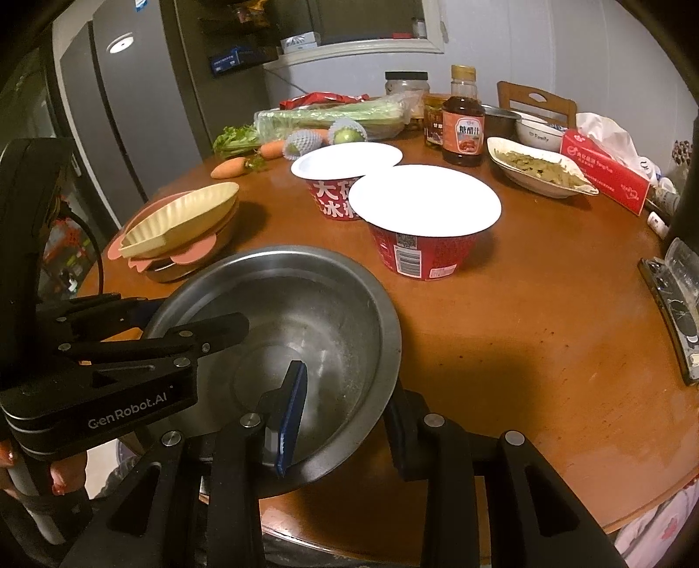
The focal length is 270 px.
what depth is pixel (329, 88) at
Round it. 108 centimetres.
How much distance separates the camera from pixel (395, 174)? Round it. 20 centimetres.
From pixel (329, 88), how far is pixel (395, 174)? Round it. 133 centimetres.
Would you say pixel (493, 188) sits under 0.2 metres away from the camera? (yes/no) No.
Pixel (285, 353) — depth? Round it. 16 centimetres.
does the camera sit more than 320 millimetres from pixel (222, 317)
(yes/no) No.
